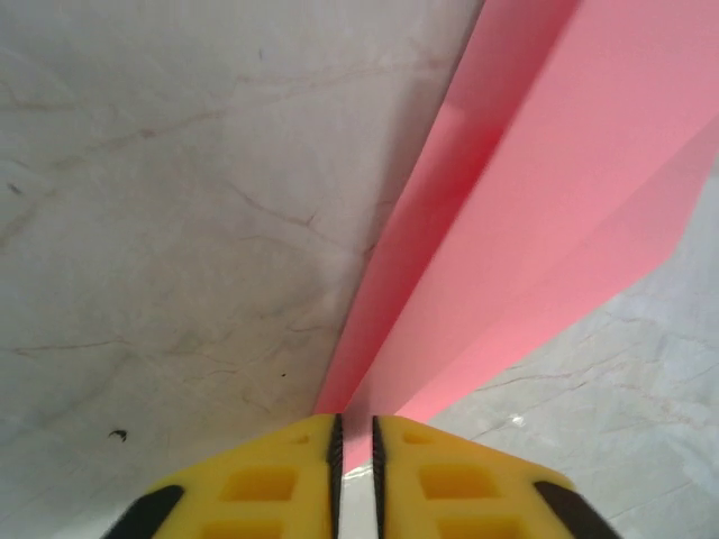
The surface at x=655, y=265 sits 13.8 centimeters from the camera.
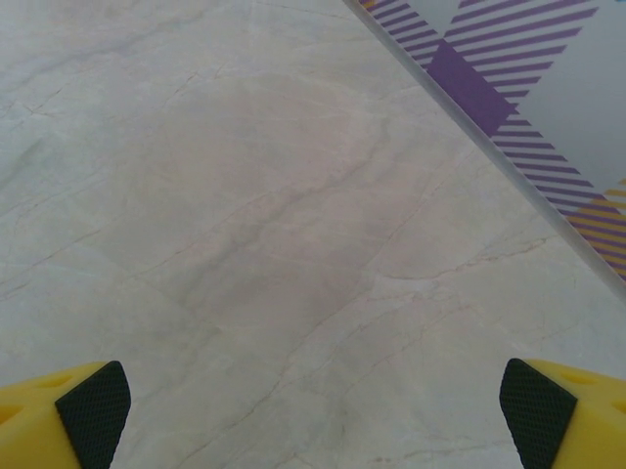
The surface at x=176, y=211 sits 20.9 centimeters from the camera.
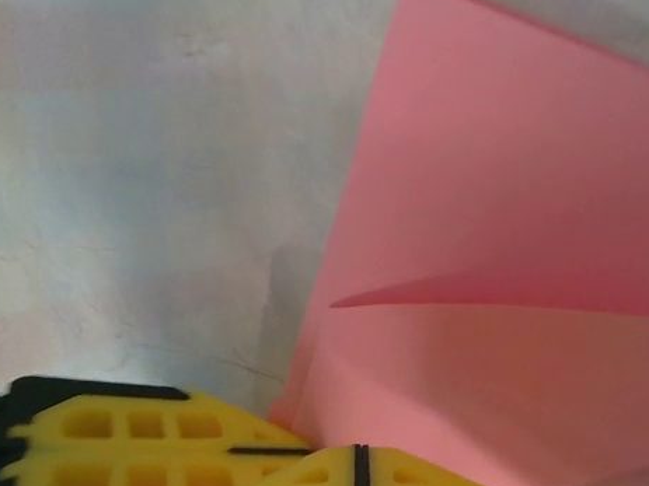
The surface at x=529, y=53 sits 8.0 centimeters from the camera.
